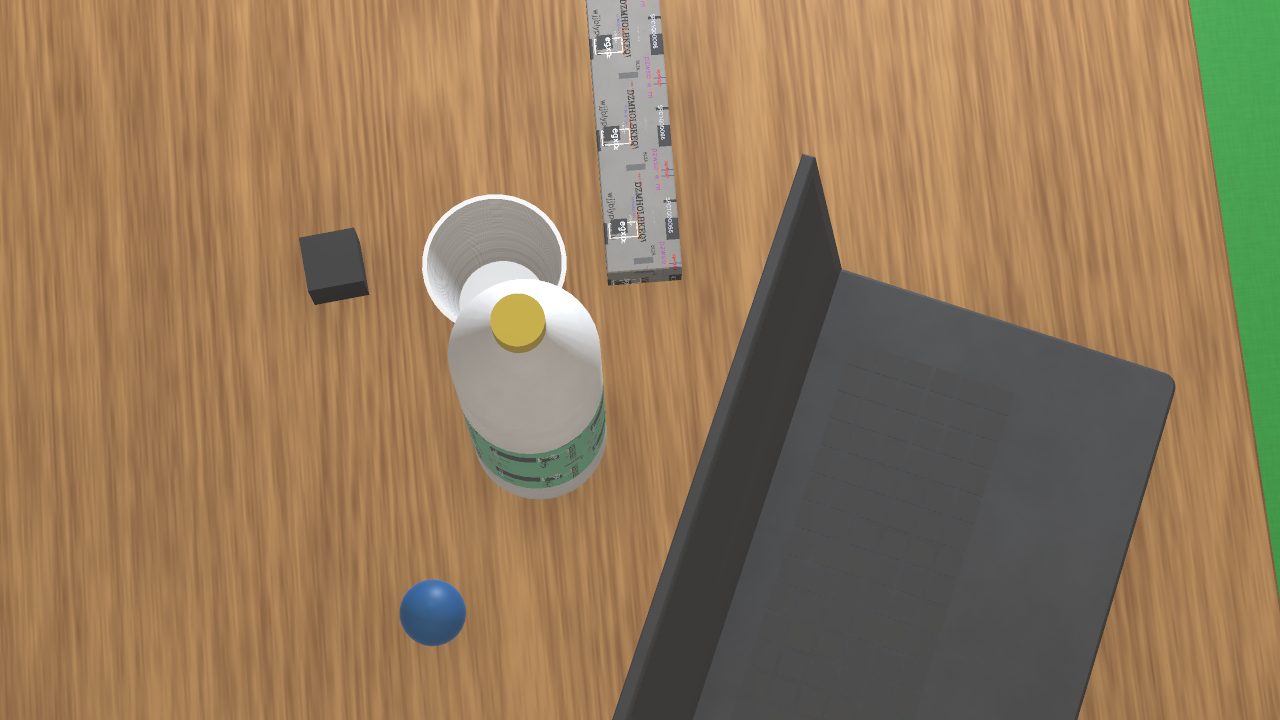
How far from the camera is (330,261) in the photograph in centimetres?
174.6

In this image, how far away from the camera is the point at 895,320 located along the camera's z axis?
176.2cm

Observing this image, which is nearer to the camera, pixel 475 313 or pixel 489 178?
pixel 475 313

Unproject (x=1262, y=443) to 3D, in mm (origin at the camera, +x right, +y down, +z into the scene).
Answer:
(576, 77, 2462)

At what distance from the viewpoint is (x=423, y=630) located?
169.0cm

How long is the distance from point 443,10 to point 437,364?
0.818 feet

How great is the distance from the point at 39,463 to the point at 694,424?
0.43 meters

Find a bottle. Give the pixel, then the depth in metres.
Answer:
[530,387], 1.495 metres

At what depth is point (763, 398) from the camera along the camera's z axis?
1.62m

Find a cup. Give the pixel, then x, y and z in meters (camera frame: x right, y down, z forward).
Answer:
(489, 250), at (-0.100, -0.072, 1.761)

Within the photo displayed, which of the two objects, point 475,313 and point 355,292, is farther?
point 355,292

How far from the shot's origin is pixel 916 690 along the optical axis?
67.17 inches

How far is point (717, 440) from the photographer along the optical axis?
1.53 m

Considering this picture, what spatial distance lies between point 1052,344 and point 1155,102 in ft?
0.62

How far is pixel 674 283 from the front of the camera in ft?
5.84

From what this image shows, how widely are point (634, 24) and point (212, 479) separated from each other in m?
0.41

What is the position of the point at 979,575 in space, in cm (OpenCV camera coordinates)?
(22.0, 14.0, 172.3)

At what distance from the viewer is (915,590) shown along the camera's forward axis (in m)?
1.72
